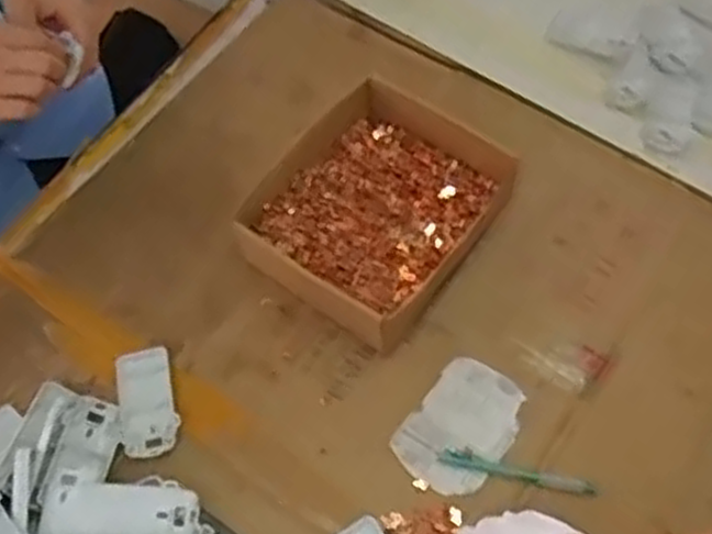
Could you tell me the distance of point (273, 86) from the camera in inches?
36.25

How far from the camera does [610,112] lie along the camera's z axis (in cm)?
86.4

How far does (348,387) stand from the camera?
753mm

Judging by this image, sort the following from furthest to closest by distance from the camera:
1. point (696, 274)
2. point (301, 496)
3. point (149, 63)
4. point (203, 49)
point (149, 63), point (203, 49), point (696, 274), point (301, 496)

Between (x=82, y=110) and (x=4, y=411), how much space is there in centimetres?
43.8

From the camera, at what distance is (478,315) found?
779 millimetres

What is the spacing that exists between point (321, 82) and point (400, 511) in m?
0.446

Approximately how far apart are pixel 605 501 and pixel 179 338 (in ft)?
1.273

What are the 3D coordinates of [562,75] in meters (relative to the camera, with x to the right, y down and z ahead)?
(0.211, -0.196, 0.888)

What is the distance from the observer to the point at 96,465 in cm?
71.8

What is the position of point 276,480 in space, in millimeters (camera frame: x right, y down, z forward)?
(-65, 175, 714)

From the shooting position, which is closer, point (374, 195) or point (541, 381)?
point (541, 381)

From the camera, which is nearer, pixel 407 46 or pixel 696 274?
pixel 696 274

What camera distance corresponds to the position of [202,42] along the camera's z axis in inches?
37.57

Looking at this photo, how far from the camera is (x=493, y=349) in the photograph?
30.10 inches

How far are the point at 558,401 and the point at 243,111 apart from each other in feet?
1.433

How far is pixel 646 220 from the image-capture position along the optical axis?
2.656ft

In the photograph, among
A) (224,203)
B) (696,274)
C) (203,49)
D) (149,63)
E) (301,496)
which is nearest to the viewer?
(301,496)

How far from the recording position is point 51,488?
0.682 meters

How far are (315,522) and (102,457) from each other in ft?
0.605

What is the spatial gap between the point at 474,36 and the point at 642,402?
1.371ft

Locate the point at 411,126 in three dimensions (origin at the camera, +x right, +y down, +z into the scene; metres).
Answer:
(0.053, -0.134, 0.833)

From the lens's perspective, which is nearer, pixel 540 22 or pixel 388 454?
pixel 388 454
